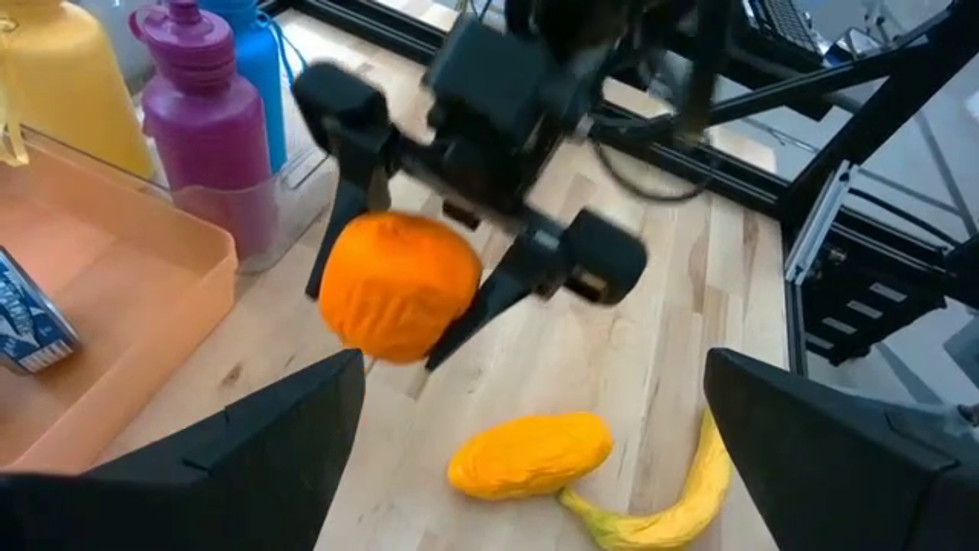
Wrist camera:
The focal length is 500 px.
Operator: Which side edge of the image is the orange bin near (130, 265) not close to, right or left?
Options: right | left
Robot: right
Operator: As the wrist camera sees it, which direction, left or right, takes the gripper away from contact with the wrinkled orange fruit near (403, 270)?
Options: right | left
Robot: right
